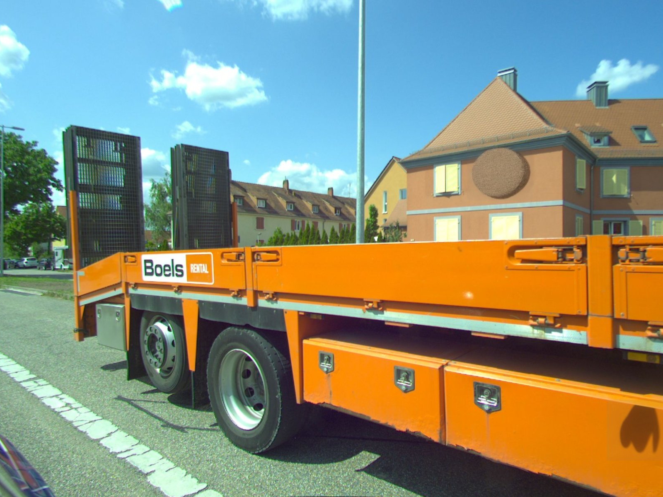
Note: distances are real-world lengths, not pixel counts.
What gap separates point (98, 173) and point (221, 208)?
193cm

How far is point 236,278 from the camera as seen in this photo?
3050 millimetres

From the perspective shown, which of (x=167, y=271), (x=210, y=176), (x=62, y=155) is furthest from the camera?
(x=210, y=176)

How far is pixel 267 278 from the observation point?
2.82m

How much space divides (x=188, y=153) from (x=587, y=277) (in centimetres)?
624

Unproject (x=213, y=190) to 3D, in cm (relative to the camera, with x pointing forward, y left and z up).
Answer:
(695, 199, 95)

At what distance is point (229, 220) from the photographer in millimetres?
7160

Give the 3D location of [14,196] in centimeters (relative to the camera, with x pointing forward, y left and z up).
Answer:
(3027, 2310, 368)

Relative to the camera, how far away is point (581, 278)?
156 cm

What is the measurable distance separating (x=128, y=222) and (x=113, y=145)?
3.51 feet

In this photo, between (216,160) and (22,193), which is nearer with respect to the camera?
(216,160)

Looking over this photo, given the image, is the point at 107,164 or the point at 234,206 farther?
the point at 234,206

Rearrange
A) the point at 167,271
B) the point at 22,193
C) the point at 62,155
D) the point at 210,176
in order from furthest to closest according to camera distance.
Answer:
the point at 22,193 > the point at 210,176 > the point at 62,155 > the point at 167,271

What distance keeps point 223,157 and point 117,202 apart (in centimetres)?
193

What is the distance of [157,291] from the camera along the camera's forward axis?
402cm

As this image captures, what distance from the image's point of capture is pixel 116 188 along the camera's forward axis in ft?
19.1

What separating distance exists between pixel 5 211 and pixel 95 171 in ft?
106

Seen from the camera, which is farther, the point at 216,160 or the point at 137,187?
the point at 216,160

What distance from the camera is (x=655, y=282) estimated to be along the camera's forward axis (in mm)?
1437

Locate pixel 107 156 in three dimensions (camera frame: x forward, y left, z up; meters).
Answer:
(5.78, 3.13, 1.25)

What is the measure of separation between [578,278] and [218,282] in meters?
2.45

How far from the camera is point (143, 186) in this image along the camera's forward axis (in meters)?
6.06

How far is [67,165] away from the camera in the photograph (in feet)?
18.4
